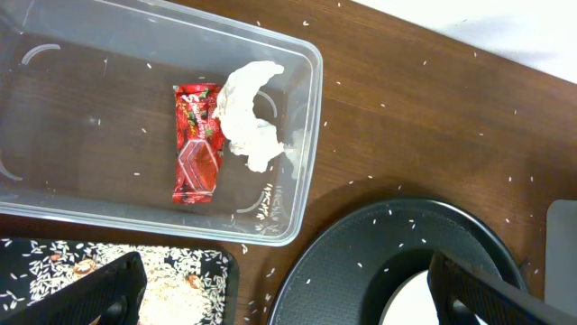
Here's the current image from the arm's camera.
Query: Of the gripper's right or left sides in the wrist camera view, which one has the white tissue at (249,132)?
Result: left
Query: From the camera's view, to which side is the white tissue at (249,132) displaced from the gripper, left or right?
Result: left
